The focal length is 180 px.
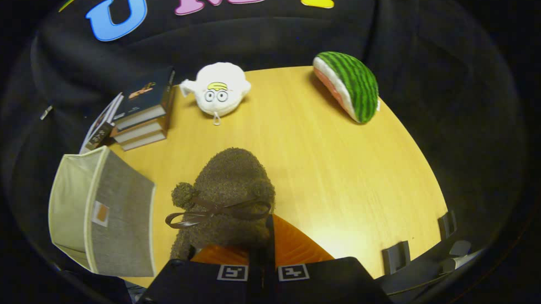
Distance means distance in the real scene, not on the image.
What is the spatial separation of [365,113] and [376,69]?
609mm

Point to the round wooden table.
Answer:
[348,182]

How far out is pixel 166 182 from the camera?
14.43 inches

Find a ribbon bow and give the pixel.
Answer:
[208, 214]

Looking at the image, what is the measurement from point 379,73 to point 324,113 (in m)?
0.605

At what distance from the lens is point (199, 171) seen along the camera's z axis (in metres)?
0.381

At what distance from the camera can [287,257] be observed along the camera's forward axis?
80 mm

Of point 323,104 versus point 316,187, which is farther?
point 323,104

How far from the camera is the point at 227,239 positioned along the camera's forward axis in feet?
0.324

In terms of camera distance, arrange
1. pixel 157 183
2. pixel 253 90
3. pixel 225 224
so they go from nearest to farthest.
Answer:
1. pixel 225 224
2. pixel 157 183
3. pixel 253 90

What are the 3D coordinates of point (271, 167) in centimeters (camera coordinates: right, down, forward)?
(0.2, 3.7, 37.4)

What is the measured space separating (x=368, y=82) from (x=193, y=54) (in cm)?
65.8

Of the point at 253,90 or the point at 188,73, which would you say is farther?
the point at 188,73

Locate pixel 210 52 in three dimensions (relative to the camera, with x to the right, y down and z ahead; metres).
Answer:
(-0.245, -0.466, 0.612)

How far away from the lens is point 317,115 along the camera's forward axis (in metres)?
0.465

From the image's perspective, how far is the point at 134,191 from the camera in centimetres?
27.2

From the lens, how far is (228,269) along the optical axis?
0.207ft

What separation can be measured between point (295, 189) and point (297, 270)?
27.9 cm

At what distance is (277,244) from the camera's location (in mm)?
95
